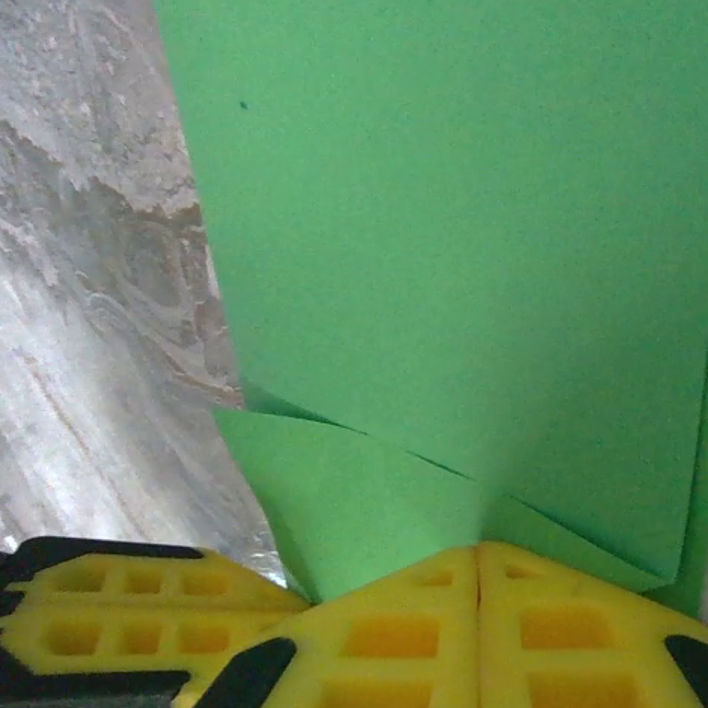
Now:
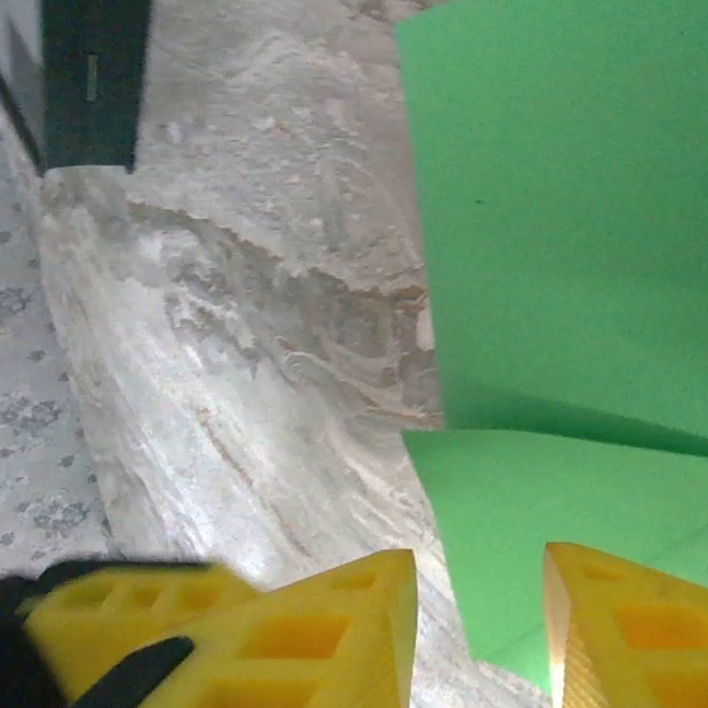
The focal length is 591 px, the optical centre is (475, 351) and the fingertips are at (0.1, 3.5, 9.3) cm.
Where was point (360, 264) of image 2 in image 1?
[138, 171]
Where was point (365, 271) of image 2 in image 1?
[144, 182]
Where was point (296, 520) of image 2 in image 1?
[131, 498]
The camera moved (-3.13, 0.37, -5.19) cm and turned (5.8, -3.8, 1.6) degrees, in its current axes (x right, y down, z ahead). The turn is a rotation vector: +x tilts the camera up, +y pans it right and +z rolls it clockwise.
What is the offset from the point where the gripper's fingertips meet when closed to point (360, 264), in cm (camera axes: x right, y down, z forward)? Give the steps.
In image 1: (138, 171)
Lens distortion: small
Without the rotation = (138, 171) rotated by (-5.8, 3.8, -1.6) degrees = (192, 248)
Shift in x = 192 - 360 = -168 px
Pixels from centre = 192 - 475 = -283 px
Depth = (focal length · move right - pixels from centre · move ahead) / shift = (591 · (-3.13) - (-283) · (-5.19)) / (-168) = (-1849.83 - 1468.77) / (-168) = -3318.6 / (-168) = 19.8 cm
Right of the camera = (x - centre x) · depth / focal length = (360 - 475) · 19.8 / 591 = -3.9 cm
Down from the camera = (y - centre y) · depth / focal length = (264 - 351) · 19.8 / 591 = -2.9 cm
Offset = (right, down, depth) - fingertips = (-3.9, -2.9, 19.8) - (0.1, 3.5, 9.3) = (-4.0, -6.4, 10.5) cm
Is that point where the fingertips would close? no
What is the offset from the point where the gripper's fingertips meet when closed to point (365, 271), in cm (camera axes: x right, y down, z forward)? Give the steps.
In image 1: (144, 182)
Lens distortion: small
Without the rotation = (144, 182) rotated by (-5.8, 3.8, -1.6) degrees = (197, 258)
Shift in x = 197 - 365 = -168 px
Pixels from centre = 197 - 475 = -278 px
Depth = (focal length · move right - pixels from centre · move ahead) / shift = (591 · (-3.13) - (-278) · (-5.19)) / (-168) = (-1849.83 - 1442.82) / (-168) = -3292.65 / (-168) = 19.6 cm
Right of the camera = (x - centre x) · depth / focal length = (365 - 475) · 19.6 / 591 = -3.6 cm
Down from the camera = (y - centre y) · depth / focal length = (271 - 351) · 19.6 / 591 = -2.7 cm
Offset = (right, down, depth) - fingertips = (-3.6, -2.7, 19.6) - (0.1, 3.5, 9.3) = (-3.7, -6.2, 10.3) cm
Is that point where the fingertips would close? no
